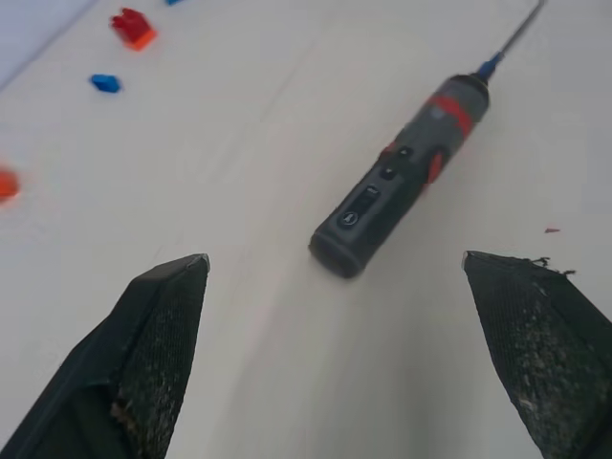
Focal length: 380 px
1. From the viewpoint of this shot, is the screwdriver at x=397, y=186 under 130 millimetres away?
No.
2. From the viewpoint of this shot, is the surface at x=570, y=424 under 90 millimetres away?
Yes.
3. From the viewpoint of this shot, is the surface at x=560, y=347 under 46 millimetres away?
No.
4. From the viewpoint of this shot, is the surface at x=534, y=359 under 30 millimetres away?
No.
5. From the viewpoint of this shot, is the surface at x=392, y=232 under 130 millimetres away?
No.
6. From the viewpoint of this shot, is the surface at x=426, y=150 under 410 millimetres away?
Yes.
